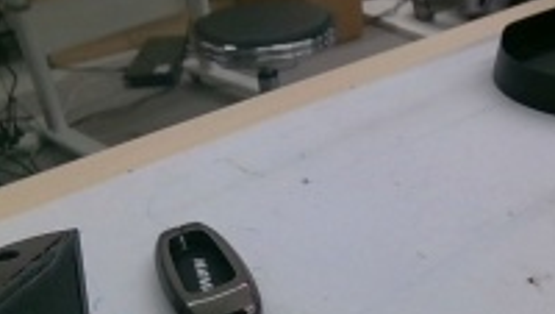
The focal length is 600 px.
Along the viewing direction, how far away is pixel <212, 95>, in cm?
It's roughly 221.5 centimeters from the lens.

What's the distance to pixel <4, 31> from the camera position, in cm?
259.0 centimeters or so.

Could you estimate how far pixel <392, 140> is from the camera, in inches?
Approximately 16.8 inches.

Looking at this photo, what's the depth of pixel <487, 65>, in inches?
20.8 inches or so.

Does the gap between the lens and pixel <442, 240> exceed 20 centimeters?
yes

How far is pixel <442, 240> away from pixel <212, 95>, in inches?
Roughly 76.2 inches.

